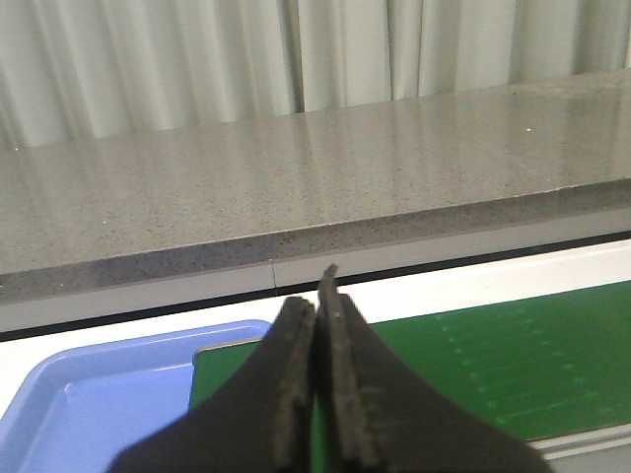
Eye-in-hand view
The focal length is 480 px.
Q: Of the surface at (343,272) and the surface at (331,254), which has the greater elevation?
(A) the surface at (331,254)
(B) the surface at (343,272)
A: A
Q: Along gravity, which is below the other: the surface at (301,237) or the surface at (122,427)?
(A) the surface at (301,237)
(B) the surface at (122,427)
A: B
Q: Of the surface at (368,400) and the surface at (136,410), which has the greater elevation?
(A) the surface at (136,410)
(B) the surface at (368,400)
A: B
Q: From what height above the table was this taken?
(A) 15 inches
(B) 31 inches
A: A
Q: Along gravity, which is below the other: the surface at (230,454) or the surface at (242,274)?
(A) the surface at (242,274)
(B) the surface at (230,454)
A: A
